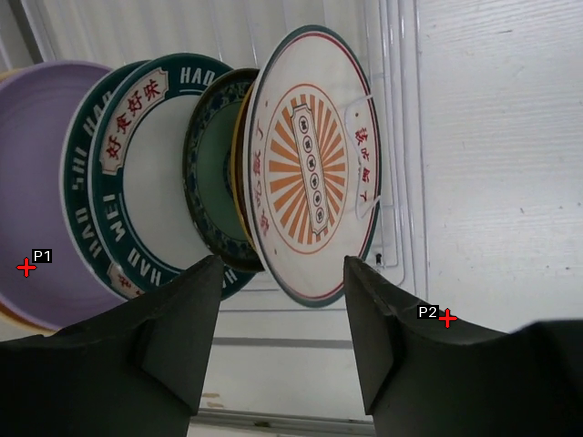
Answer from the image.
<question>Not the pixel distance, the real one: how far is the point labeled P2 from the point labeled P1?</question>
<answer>25.6 centimeters</answer>
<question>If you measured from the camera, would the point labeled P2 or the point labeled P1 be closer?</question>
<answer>The point labeled P2</answer>
